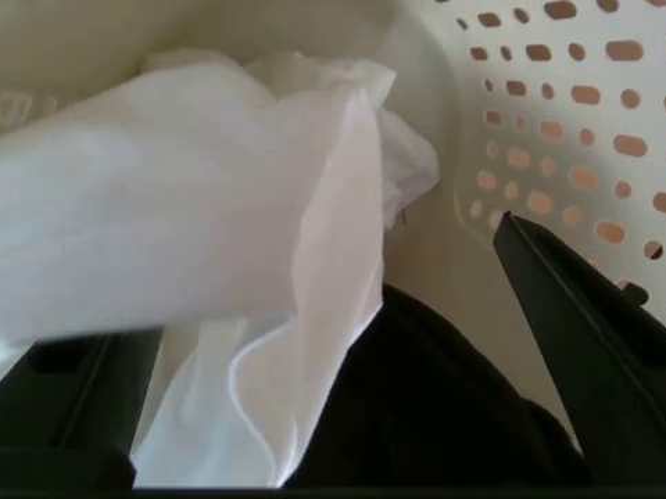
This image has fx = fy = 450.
**Is the spot at pixel (665,257) further back in the scene than the spot at pixel (396,226)?**
No.

**Is the spot at pixel (600,155) further back in the scene than the spot at pixel (411,459)?**
Yes.

**Is the spot at pixel (656,97) further back in the scene than the spot at pixel (459,154)?**
No.

**What distance separates the spot at pixel (527,157) from the camera? Tell me briefly.**
That's 40.1cm.

